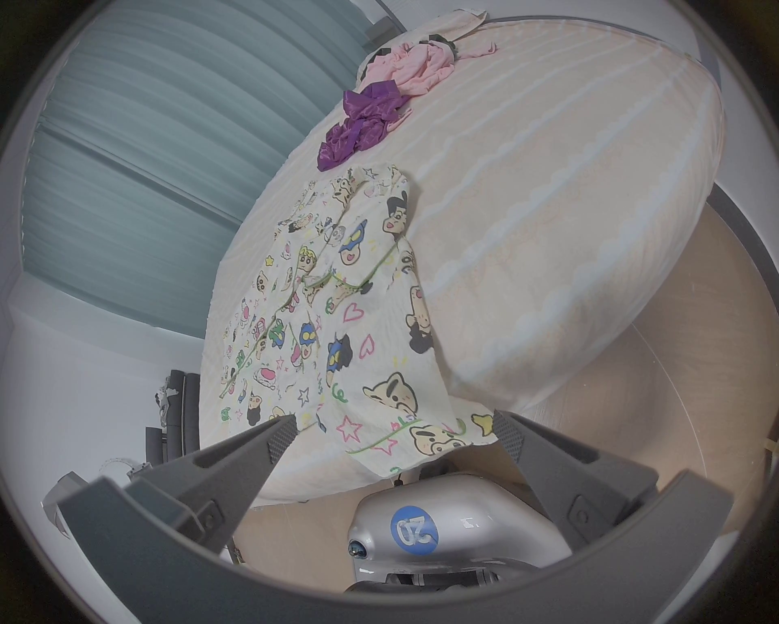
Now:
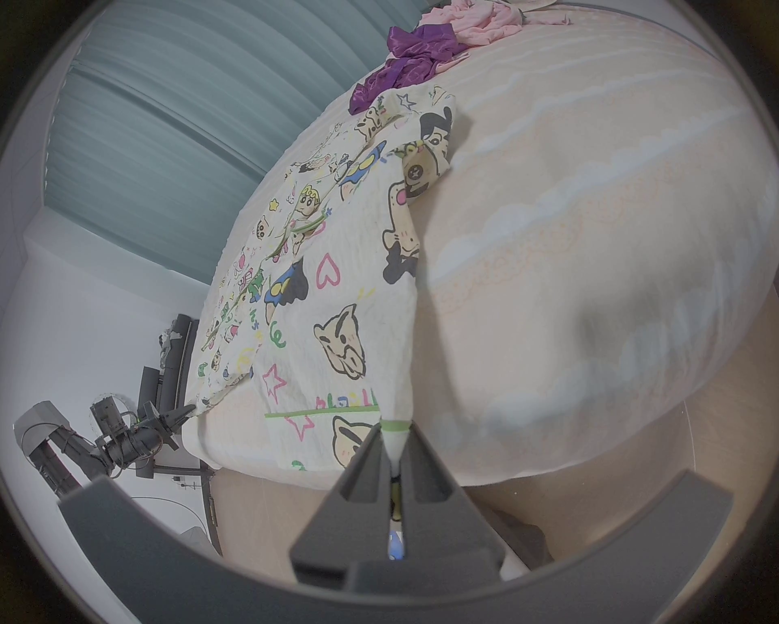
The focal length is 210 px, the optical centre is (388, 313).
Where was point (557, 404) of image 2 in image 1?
[485, 362]
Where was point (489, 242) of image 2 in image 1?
[437, 286]
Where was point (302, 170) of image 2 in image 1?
[291, 229]
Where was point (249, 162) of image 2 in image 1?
[222, 213]
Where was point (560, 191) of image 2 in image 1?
[474, 247]
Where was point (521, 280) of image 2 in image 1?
[456, 304]
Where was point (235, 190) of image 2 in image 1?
[211, 242]
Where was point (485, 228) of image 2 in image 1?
[435, 278]
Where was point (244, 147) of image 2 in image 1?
[215, 199]
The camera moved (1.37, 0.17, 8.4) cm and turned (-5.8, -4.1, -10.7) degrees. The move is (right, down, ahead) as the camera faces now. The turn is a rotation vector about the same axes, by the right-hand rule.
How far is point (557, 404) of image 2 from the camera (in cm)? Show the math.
Match in image 1: (485, 362)
Lens distortion: too large to triangulate
Depth by eye ~ 6.2 cm
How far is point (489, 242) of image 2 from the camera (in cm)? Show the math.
Match in image 1: (437, 286)
Lens distortion: too large to triangulate
Depth by eye ~ 9.3 cm
